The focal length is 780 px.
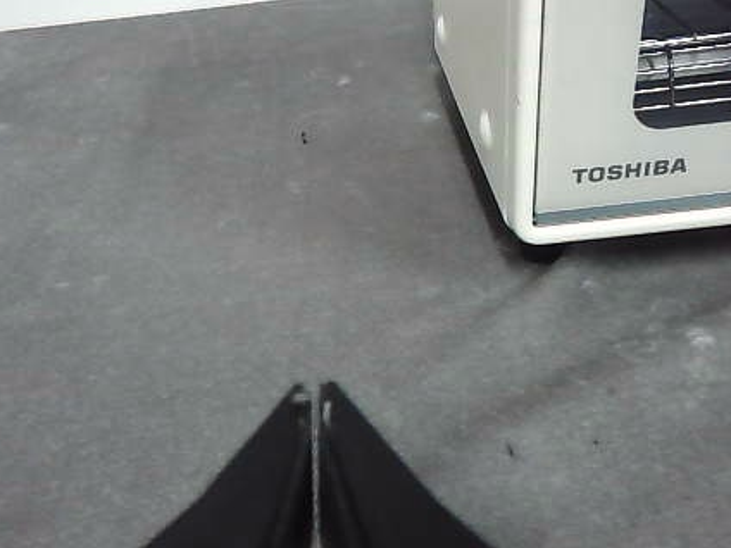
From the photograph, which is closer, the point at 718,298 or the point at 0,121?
the point at 718,298

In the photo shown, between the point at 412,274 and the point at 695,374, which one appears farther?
the point at 412,274

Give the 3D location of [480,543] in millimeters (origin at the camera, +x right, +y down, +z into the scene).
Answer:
(11, 26, 78)

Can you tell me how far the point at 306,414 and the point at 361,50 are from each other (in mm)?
484

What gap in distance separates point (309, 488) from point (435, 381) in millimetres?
183

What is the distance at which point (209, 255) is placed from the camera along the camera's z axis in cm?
36.7

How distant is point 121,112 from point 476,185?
25.2 cm

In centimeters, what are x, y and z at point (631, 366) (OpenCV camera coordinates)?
(9.4, 3.2, 28.9)

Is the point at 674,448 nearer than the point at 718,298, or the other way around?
the point at 674,448

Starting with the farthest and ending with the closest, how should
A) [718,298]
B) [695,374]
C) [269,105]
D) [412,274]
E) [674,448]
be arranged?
[269,105] > [412,274] > [718,298] > [695,374] > [674,448]

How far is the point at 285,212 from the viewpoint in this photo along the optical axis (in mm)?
392

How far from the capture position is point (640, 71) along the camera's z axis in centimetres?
28.3

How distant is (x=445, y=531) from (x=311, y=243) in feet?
0.963

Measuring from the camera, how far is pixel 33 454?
27.6 centimetres

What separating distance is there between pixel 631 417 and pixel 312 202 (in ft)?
0.625

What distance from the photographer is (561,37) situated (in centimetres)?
26.1

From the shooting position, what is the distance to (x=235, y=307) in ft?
1.097

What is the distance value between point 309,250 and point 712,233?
17.6cm

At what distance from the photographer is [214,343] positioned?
31.6 centimetres

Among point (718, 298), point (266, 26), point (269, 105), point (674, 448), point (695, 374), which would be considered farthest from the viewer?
point (266, 26)

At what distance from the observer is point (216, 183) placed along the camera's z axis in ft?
1.384

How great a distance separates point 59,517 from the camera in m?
0.255

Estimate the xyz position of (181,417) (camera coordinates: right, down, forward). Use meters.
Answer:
(-0.067, 0.052, 0.285)
